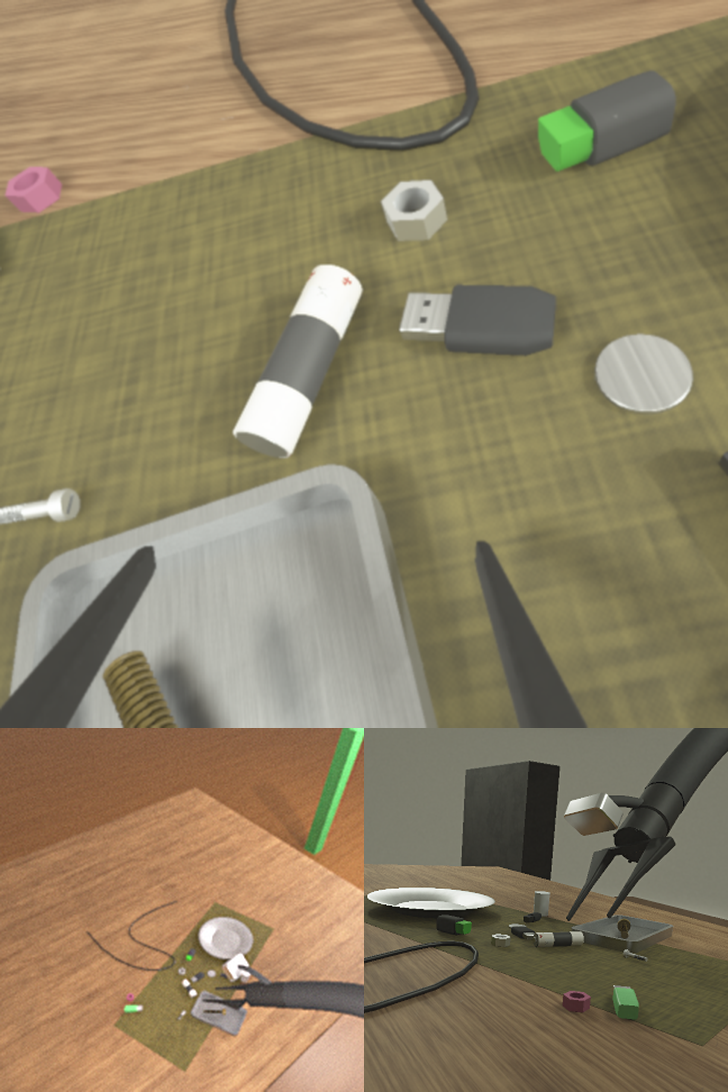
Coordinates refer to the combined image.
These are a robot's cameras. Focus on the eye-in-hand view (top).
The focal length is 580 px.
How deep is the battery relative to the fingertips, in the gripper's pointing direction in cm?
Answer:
4.4 cm
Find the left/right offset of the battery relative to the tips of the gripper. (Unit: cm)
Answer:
left by 0.7 cm
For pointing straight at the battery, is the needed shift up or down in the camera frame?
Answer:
up
